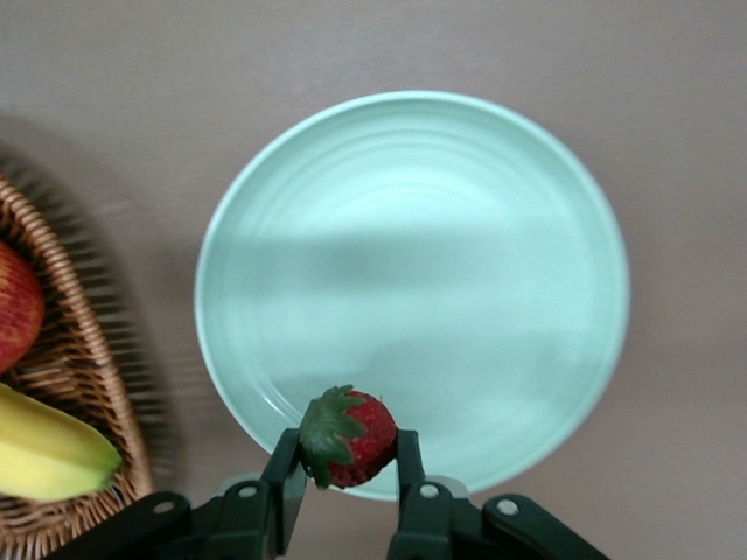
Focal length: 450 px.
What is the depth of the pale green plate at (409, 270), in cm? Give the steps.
Real size ≈ 19.6 cm
Opposite edges: (203, 240), (625, 325)
Apparent size = √((625 − 203)² + (325 − 240)²) = 430 px
Distance = focal length × real size ÷ apparent size = 450 × 19.6 ÷ 430 = 20.5 cm
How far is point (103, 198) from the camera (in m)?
0.219
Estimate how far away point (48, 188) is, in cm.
21.7
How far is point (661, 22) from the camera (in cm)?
20.1
